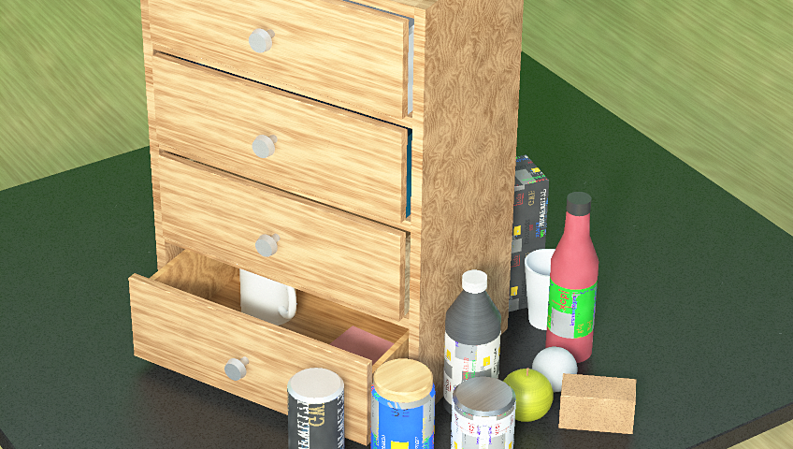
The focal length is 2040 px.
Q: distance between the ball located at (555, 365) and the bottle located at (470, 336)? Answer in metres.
It's about 0.14 meters.
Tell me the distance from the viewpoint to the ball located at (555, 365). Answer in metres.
It's roughly 2.52 meters from the lens.
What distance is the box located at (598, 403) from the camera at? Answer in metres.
2.46 meters or so.
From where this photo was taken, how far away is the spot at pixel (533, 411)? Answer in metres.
The depth is 2.47 meters.
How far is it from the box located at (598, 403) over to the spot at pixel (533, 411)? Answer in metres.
It's about 0.08 meters.
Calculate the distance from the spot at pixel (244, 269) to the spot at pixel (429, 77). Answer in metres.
0.42 meters
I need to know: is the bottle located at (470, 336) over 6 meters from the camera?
no
